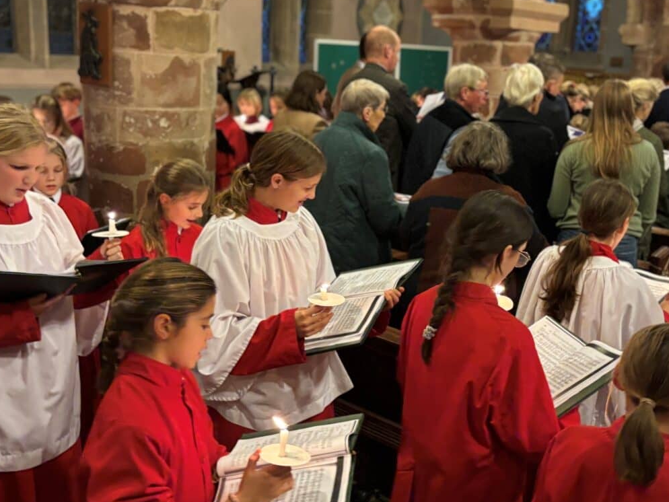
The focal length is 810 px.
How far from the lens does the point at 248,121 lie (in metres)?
8.04

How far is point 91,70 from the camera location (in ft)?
16.8

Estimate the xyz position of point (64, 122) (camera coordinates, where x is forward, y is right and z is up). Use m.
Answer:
(5.72, -1.87, 0.89)

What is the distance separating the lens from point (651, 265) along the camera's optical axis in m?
5.07

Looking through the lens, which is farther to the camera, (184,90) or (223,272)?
(184,90)

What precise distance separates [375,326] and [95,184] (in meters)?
3.06

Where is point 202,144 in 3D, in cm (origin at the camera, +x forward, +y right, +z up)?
(540, -87, 71)

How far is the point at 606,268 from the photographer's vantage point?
2.91 meters

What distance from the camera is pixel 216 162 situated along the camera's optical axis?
6.86 m

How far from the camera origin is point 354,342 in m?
2.35

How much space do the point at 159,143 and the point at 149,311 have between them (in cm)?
342

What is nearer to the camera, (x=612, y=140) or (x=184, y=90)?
(x=612, y=140)

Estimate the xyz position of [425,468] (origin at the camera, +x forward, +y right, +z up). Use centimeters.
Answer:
(233, 26, -63)

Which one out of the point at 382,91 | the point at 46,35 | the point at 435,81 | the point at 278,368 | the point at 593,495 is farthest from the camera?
the point at 435,81

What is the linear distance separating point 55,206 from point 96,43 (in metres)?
2.56

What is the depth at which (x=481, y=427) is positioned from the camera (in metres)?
2.23

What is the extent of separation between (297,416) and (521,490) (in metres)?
0.76

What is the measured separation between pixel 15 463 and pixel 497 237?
1613 mm

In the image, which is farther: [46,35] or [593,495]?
[46,35]

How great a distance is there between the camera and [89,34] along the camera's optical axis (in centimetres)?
512

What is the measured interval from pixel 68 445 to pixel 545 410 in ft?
5.06

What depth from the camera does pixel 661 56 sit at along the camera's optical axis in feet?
37.6

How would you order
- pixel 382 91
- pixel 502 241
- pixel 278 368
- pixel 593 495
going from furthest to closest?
pixel 382 91
pixel 278 368
pixel 502 241
pixel 593 495
